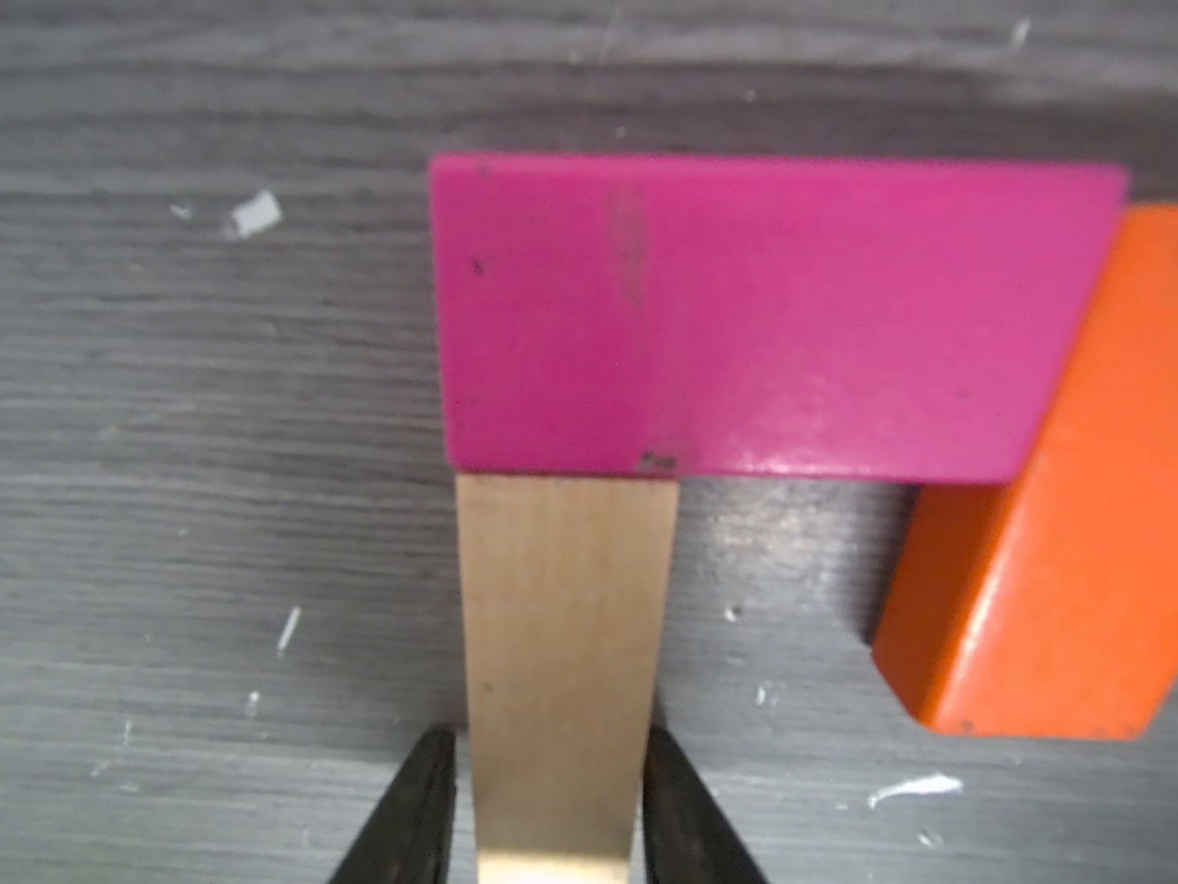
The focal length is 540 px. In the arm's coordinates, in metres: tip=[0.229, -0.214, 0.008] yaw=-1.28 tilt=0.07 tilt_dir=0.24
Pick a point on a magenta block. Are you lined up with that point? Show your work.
Magenta block: pixel (750, 318)
Going straight down, the gripper lands at: (535, 765)
Gap right in the picture ≈ 0.019 m
Gap up in the picture ≈ 0.076 m
Picture right, in the arm's axes = (cos(yaw), sin(yaw)) = (cos(-1.28), sin(-1.28)) = (0.287, -0.958)
Picture up, in the arm's axes = (-sin(yaw), cos(yaw)) = (0.958, 0.287)
Move = gap right × picture right + gap up × picture up = 0.019 × (0.287, -0.958) + 0.076 × (0.958, 0.287) = (0.078, 0.004) m
Target = tip + move = (0.229, -0.214) + (0.078, 0.004) = (0.307, -0.210) m
Distance to move = √(0.078² + 0.004²) = 0.078 m
Lined up (within 0.02 m)? 0.078 ≥ 0.02, so no
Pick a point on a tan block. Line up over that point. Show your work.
Tan block: pixel (550, 666)
Going straight down, the gripper lands at: (535, 765)
Gap right in the picture ≈ 0.002 m
Gap up in the picture ≈ 0.037 m
Picture right, in the arm's axes = (cos(yaw), sin(yaw)) = (cos(-1.28), sin(-1.28)) = (0.287, -0.958)
Picture up, in the arm's axes = (-sin(yaw), cos(yaw)) = (0.958, 0.287)
Move = gap right × picture right + gap up × picture up = 0.002 × (0.287, -0.958) + 0.037 × (0.958, 0.287) = (0.036, 0.009) m
Target = tip + move = (0.229, -0.214) + (0.036, 0.009) = (0.265, -0.205) m
Distance to move = √(0.036² + 0.009²) = 0.037 m
Lined up before the move (within 0.02 m)? 0.037 ≥ 0.02, so no
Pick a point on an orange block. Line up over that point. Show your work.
Orange block: pixel (1098, 498)
Going straight down, the gripper lands at: (535, 765)
Gap right in the picture ≈ 0.058 m
Gap up in the picture ≈ 0.059 m
Picture right, in the arm's axes = (cos(yaw), sin(yaw)) = (cos(-1.28), sin(-1.28)) = (0.287, -0.958)
Picture up, in the arm's axes = (-sin(yaw), cos(yaw)) = (0.958, 0.287)
Move = gap right × picture right + gap up × picture up = 0.058 × (0.287, -0.958) + 0.059 × (0.958, 0.287) = (0.073, -0.039) m
Target = tip + move = (0.229, -0.214) + (0.073, -0.039) = (0.302, -0.253) m
Distance to move = √(0.073² + (-0.039)²) = 0.083 m
Lined up before the move (within 0.02 m)? 0.083 ≥ 0.02, so no
